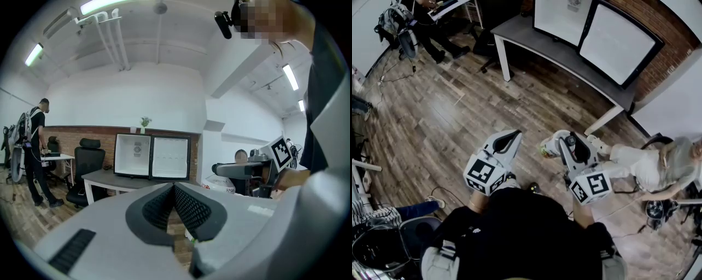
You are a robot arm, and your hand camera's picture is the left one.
how far is it the surface at 108,101 to the surface at 216,119
Use cm. -> 210
how far is it the surface at 199,106 to the surface at 131,92
Use cm. -> 138
how far is it the surface at 123,125 to the surface at 208,102
Use cm. -> 159
Compare the depth of the surface at 123,125 and the surface at 187,86; which is closer to the camera? -> surface at 123,125
Can you tell if the surface at 199,106 is more than 70cm away from the camera? (yes/no) -> yes
I need to know if the surface at 208,102 is closer than 340cm to the camera. (yes/no) -> yes
depth of the surface at 131,92
Use cm. -> 138
How much distance separates the camera from the surface at 216,119 in cm? -> 137
